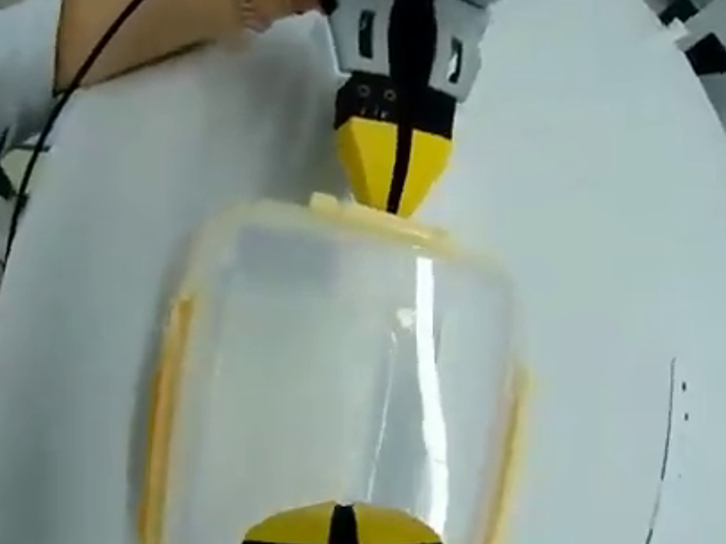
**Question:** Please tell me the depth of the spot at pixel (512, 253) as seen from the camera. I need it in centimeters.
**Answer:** Its depth is about 25.9 cm.

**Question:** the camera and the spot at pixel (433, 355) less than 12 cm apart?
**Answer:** no

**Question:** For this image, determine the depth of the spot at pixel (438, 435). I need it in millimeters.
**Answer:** It's roughly 208 mm from the lens.

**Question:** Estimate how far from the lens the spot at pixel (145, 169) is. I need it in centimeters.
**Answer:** The depth is 21.0 cm.

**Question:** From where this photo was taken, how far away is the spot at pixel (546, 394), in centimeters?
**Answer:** Close to 23.6 cm.

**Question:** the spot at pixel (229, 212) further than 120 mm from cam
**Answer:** yes

